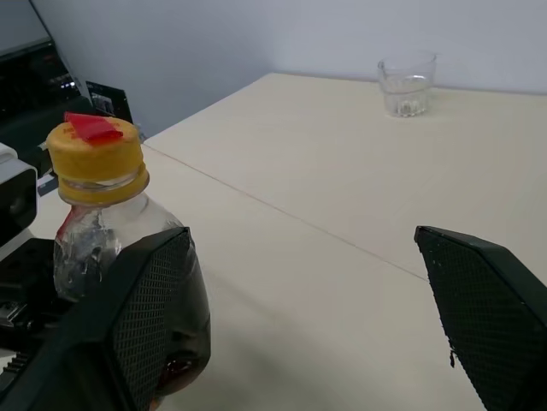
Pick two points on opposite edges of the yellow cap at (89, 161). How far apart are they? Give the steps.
True span ≈ 3.0 cm
Edges: (55, 170), (141, 150)
Span in the image = √((141 - 55)² + (170 - 150)²) = 88 px
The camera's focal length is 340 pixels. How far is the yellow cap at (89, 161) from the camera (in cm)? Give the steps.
Distance = focal length × true span / span in the image = 340 × 3.0 / 88 = 11.6 cm
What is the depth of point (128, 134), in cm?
11.9
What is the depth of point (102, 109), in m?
0.95
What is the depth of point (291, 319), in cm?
30.2
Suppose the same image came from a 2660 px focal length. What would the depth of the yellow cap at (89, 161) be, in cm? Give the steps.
Distance = focal length × true span / span in the image = 2660 × 3.0 / 88 = 90.7 cm
